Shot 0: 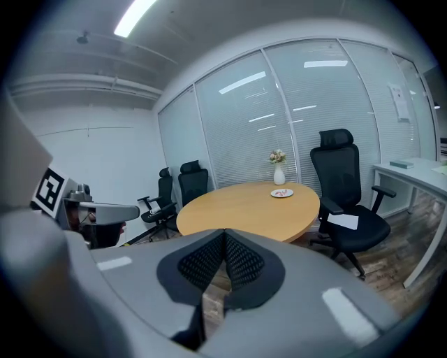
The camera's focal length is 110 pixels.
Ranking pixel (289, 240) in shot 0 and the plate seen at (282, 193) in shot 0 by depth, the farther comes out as the plate seen at (282, 193) in shot 0.
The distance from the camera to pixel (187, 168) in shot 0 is 1.5 m.
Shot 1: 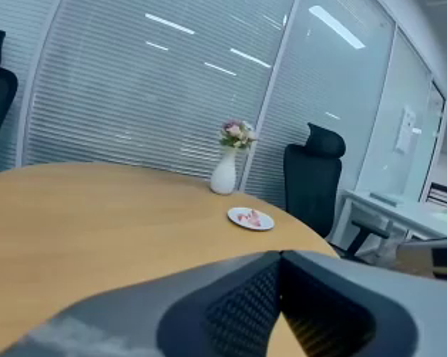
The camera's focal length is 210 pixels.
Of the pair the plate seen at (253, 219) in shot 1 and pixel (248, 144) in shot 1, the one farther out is pixel (248, 144) in shot 1.
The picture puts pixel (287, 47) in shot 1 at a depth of 1.0 m.
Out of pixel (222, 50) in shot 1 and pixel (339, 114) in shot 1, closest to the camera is pixel (222, 50) in shot 1.
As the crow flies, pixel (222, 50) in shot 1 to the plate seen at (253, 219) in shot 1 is 0.8 m.
